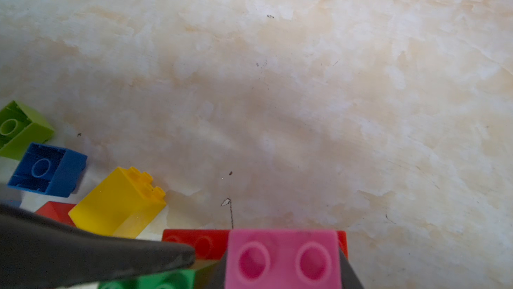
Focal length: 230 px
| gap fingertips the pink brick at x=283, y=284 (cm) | 3 |
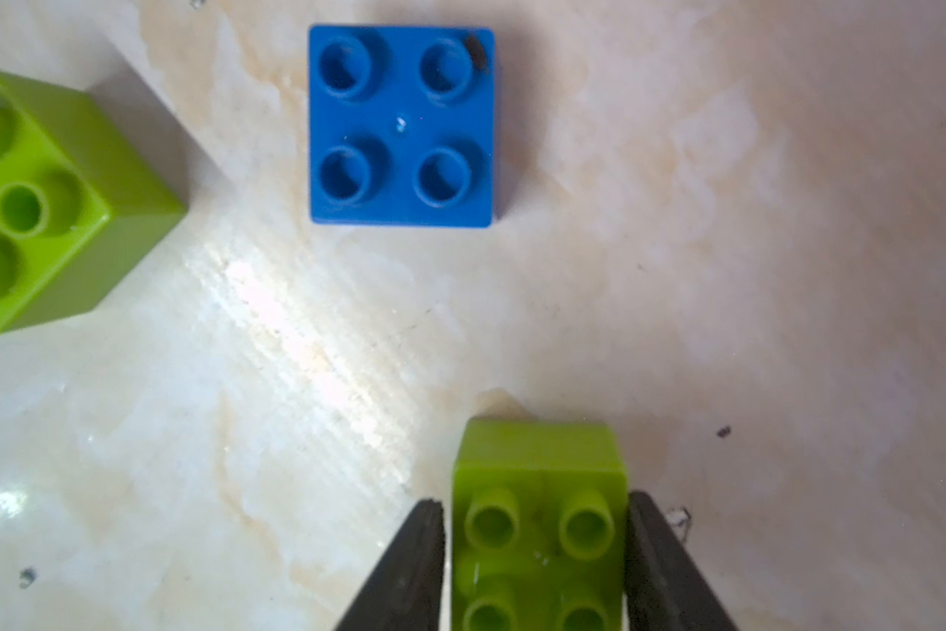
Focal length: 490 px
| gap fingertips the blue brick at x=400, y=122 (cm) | 8 |
